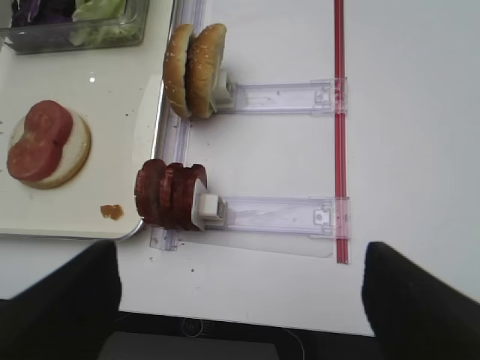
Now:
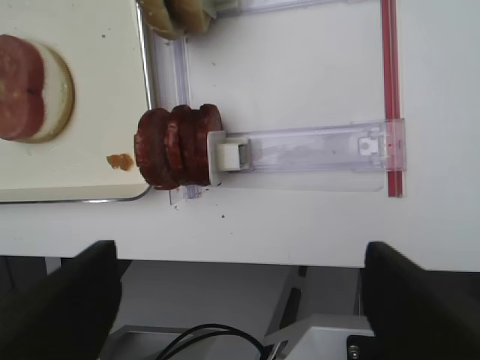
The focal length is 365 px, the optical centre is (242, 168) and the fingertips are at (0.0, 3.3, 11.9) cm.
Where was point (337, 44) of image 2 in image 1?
[302, 142]
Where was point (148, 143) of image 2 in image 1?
[148, 179]
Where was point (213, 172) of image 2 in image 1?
[194, 214]
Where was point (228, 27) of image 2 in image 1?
[224, 120]
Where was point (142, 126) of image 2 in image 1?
[146, 165]
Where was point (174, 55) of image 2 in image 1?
[179, 134]
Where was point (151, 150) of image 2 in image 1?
[148, 185]
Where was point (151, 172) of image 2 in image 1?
[144, 203]
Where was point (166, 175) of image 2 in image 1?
[155, 211]
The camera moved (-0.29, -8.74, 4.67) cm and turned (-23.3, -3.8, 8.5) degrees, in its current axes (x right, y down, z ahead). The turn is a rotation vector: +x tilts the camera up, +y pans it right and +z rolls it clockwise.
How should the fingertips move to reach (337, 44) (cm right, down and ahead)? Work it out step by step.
Same point in image 1: (302, 142)
Lens distortion: small
Without the rotation = (302, 142) rotated by (23.3, 3.8, -8.5) degrees = (320, -35)
Shift in y = -35 − 44 = -79 px
Pixels from centre = -35 − 168 = -203 px
Depth = (focal length × move down − pixels from centre × move ahead) / shift = (365 × (-8.74) − (-203) × 4.67) / (-79) = (-3190.1 − (-948.01)) / (-79) = -2242.09 / (-79) = 28.4 cm
Right of the camera = (x − centre x) × depth / focal length = (337 − 242) × 28.4 / 365 = 7.4 cm
Down from the camera = (y − centre y) × depth / focal length = (44 − 168) × 28.4 / 365 = -9.6 cm
From the fingertips = (right, down, depth) − fingertips = (7.4, -9.6, 28.4) − (0.0, 3.3, 11.9) = (7.4, -12.9, 16.5) cm
If I closed now, would that point be between the fingertips? no
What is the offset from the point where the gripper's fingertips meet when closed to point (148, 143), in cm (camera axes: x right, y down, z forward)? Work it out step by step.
Same point in image 1: (148, 179)
Lens distortion: small
Without the rotation = (148, 179) rotated by (23.3, 3.8, -8.5) degrees = (160, 39)
Shift in y = 39 − 143 = -104 px
Pixels from centre = 39 − 168 = -129 px
Depth = (focal length × move down − pixels from centre × move ahead) / shift = (365 × (-8.74) − (-129) × 4.67) / (-104) = (-3190.1 − (-602.43)) / (-104) = -2587.67 / (-104) = 24.9 cm
Right of the camera = (x − centre x) × depth / focal length = (148 − 242) × 24.9 / 365 = -6.4 cm
Down from the camera = (y − centre y) × depth / focal length = (143 − 168) × 24.9 / 365 = -1.7 cm
From the fingertips = (right, down, depth) − fingertips = (-6.4, -1.7, 24.9) − (0.0, 3.3, 11.9) = (-6.4, -5.0, 13.0) cm
If I closed now, would that point be between the fingertips? no
